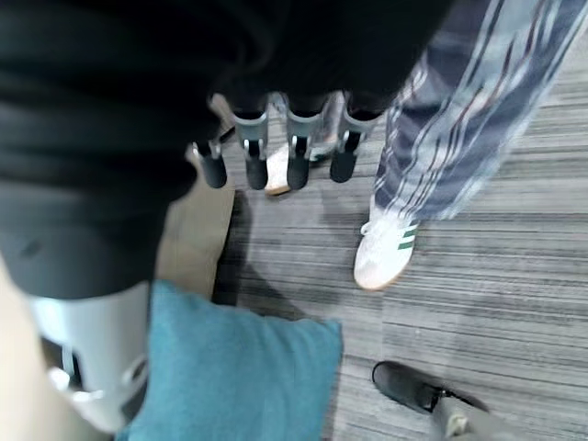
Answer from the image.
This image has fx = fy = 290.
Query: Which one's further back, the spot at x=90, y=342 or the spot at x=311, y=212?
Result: The spot at x=311, y=212
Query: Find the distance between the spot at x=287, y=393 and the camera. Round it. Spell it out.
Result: Forty-one centimetres
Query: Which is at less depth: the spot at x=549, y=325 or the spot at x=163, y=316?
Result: The spot at x=163, y=316
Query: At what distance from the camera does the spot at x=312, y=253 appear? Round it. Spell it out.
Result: Sixty-four centimetres
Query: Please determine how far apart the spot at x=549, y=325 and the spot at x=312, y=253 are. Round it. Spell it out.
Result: Forty-two centimetres
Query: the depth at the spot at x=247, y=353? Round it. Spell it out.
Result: Thirty-eight centimetres
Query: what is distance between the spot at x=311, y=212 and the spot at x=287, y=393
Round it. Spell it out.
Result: Thirty-nine centimetres
